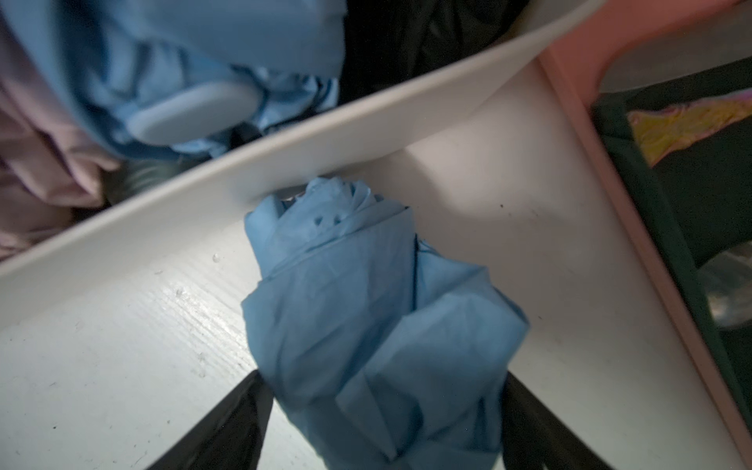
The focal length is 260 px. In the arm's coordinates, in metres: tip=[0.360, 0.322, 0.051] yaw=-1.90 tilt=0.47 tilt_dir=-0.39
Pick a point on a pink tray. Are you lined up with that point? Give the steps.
Pink tray: at (628, 22)
Where the gripper would land: (376, 339)
Gap right in the picture ≈ 0.122 m
Gap up in the picture ≈ 0.147 m
Picture right, in the arm's axes = (cos(yaw), sin(yaw)) = (cos(-1.90), sin(-1.90)) = (-0.323, -0.946)
Picture up, in the arm's axes = (-sin(yaw), cos(yaw)) = (0.946, -0.323)
Move = gap right · picture right + gap up · picture up = 0.122 · (-0.323, -0.946) + 0.147 · (0.946, -0.323) = (0.100, -0.163) m
Goal = tip + move = (0.360, 0.322) + (0.100, -0.163) = (0.460, 0.159) m
Length of the move = √(0.100² + (-0.163)²) = 0.191 m
Lined up (within 0.02 m)? 0.191 ≥ 0.02, so no
